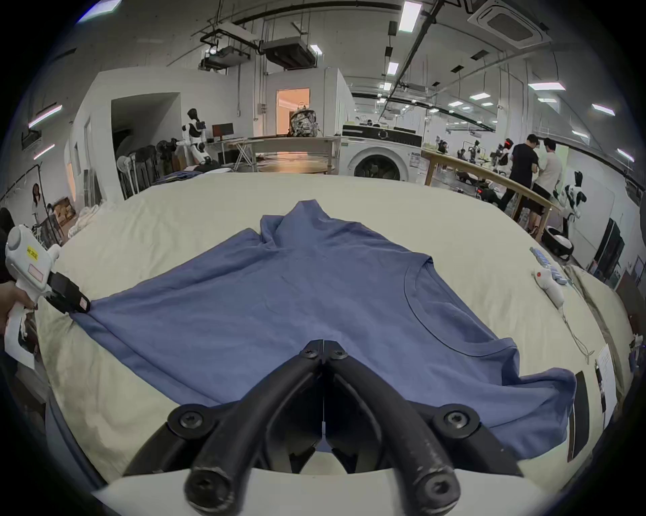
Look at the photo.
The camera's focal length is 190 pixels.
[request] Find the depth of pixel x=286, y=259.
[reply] That's 31.3 cm.
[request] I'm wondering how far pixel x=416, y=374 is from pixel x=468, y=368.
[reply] Approximately 7.3 cm.
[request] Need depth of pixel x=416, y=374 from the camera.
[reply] Around 16.5 cm.
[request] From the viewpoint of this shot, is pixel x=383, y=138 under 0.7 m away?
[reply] No.
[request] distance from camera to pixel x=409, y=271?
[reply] I'd say 29.4 cm.
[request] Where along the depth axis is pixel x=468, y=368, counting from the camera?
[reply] Roughly 15.8 cm from the viewpoint.
